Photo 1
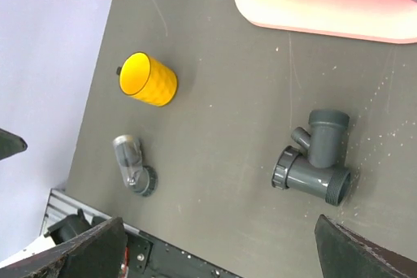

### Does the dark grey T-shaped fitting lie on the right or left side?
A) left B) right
B) right

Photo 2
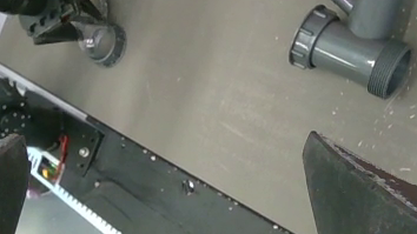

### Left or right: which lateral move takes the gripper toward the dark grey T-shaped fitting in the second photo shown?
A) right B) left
A) right

